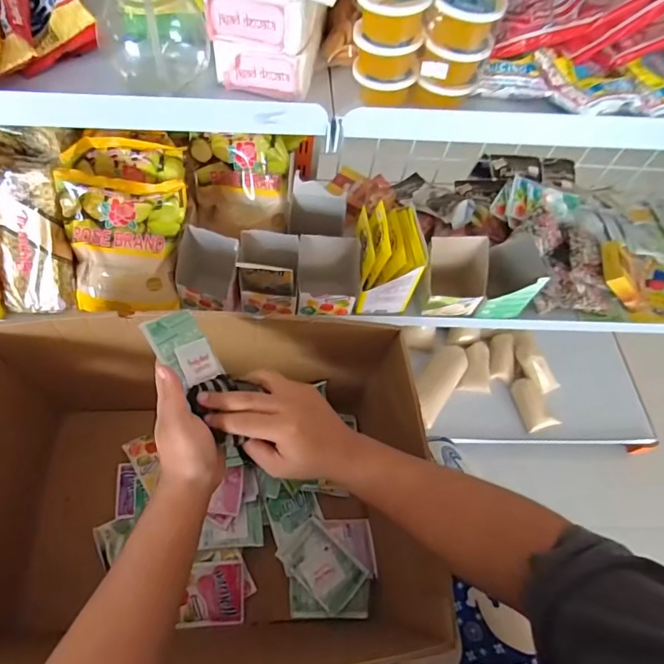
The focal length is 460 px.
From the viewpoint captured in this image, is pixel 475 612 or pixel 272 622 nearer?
pixel 475 612

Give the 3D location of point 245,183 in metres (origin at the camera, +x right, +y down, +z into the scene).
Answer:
(-0.133, -0.228, 0.685)

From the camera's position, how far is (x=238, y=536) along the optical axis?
2.096ft

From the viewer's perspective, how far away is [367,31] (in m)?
0.369

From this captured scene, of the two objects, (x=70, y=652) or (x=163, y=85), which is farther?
(x=163, y=85)

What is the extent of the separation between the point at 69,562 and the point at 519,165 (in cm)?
97.3

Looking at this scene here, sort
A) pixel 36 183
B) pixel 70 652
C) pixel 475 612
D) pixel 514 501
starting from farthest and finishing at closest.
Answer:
pixel 36 183
pixel 475 612
pixel 514 501
pixel 70 652

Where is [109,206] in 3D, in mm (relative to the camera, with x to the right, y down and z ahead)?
(-306, -173, 600)

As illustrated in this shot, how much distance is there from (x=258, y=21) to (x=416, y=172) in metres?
0.571

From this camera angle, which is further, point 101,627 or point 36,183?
point 36,183

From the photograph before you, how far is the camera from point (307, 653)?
0.617 metres

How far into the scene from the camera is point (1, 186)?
1.844 ft

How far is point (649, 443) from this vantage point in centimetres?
120.9

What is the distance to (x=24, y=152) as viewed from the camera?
0.587 metres

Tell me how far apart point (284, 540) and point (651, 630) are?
18.50 inches

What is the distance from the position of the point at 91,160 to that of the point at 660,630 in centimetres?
73.1

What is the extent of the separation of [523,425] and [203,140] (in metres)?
0.936

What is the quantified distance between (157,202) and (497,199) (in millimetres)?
558

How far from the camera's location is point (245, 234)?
0.635 metres

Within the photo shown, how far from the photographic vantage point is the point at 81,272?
63.7 cm

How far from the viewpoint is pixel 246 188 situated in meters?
0.688

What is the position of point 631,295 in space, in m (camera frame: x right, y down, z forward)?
(0.461, -0.058, 0.756)

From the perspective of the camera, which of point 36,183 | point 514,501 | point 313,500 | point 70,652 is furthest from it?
point 313,500
